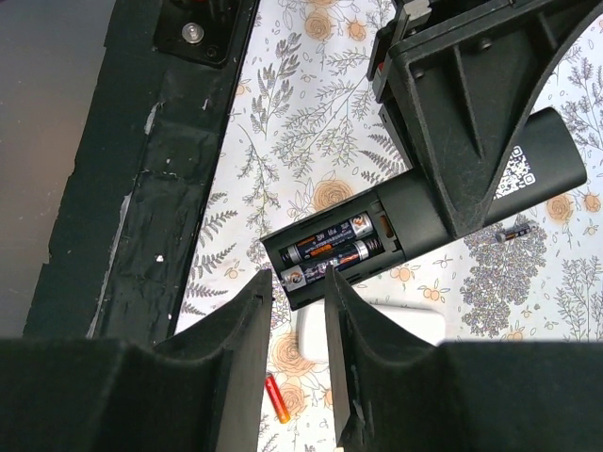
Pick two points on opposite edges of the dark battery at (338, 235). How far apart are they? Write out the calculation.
Actual span ≈ 4.6 cm
Opposite edges: (282, 260), (370, 221)
Apparent span = √((370 - 282)² + (260 - 221)²) = 96 px
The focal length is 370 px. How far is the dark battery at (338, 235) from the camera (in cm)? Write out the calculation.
Distance from the camera = focal length · actual span / apparent span = 370 · 4.6 / 96 = 17.7 cm
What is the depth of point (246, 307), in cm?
10.1
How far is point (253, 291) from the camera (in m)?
0.115
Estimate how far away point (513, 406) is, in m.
0.031
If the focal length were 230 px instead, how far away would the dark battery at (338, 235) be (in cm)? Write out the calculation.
Distance from the camera = focal length · actual span / apparent span = 230 · 4.6 / 96 = 11.0 cm
